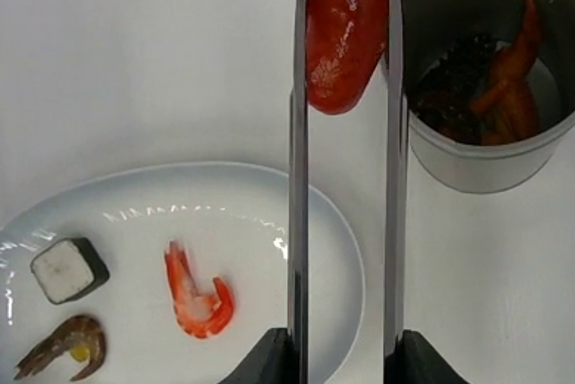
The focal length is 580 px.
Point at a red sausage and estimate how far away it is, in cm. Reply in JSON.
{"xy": [348, 2], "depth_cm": 14.4}
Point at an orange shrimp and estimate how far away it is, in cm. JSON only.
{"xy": [204, 315], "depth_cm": 42.4}
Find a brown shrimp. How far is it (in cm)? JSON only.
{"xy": [83, 331], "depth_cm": 44.0}
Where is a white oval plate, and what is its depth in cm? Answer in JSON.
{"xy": [226, 208], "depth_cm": 42.2}
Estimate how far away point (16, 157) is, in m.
0.467
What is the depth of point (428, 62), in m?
0.379
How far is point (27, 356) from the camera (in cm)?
44.2
